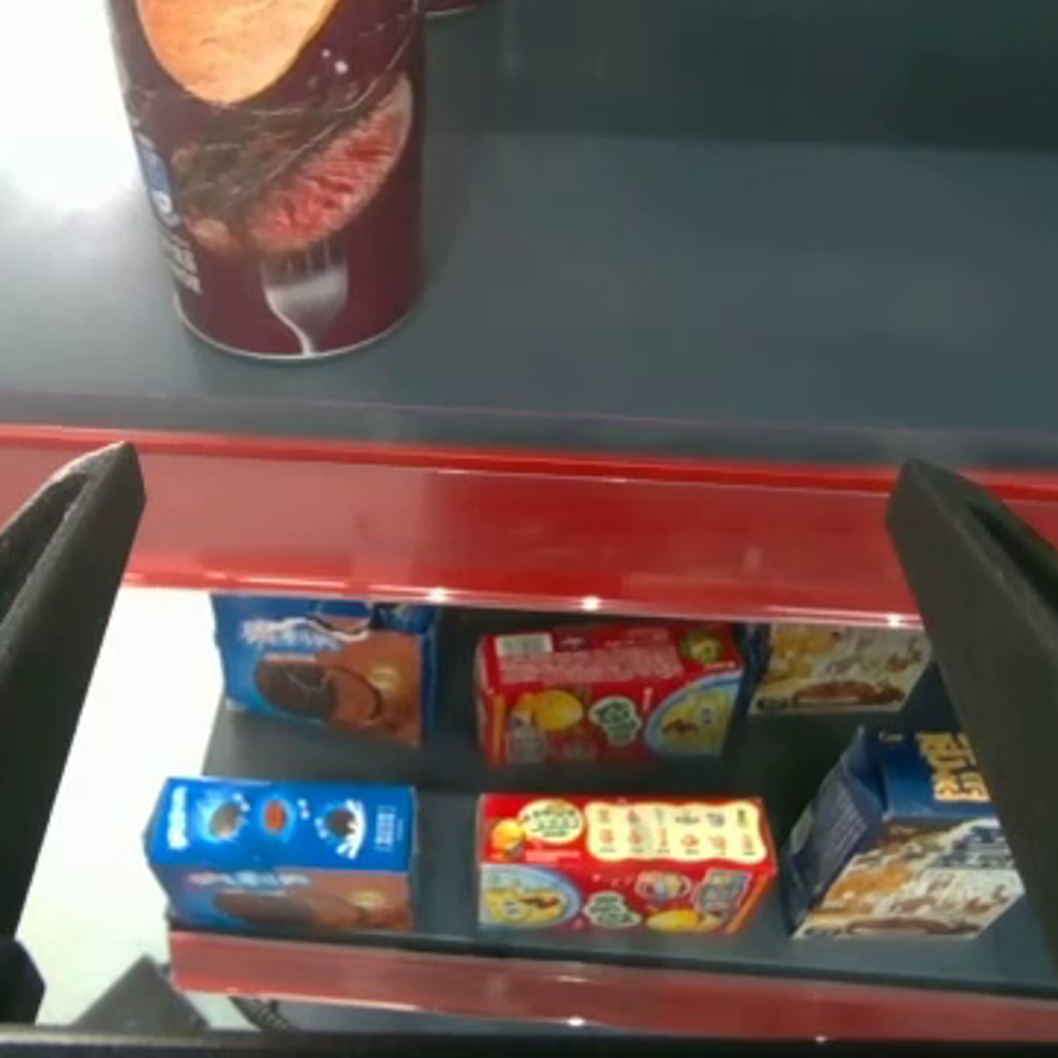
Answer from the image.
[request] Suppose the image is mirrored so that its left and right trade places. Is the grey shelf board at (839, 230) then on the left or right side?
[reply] left
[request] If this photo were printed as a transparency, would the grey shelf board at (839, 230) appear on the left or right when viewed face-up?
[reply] right
